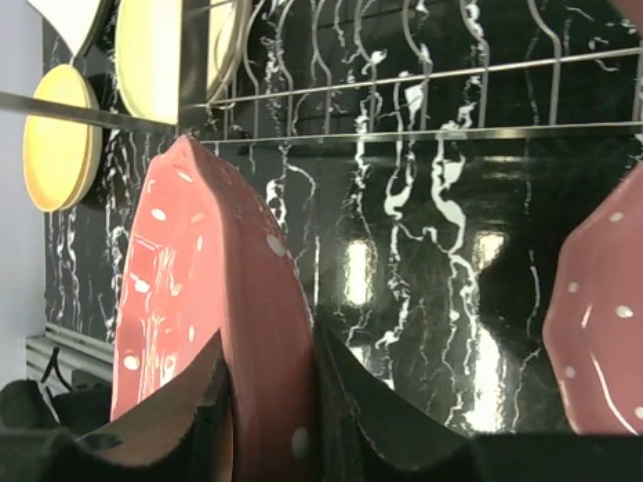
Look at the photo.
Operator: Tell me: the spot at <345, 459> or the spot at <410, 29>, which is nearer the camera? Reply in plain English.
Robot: The spot at <345, 459>, I think.
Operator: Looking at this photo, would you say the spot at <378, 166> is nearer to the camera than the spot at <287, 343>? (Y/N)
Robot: N
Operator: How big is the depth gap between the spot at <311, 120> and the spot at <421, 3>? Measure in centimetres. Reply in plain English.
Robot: Looks like 6.9 centimeters.
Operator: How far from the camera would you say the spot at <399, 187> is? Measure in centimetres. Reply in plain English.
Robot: Its depth is about 40.5 centimeters.
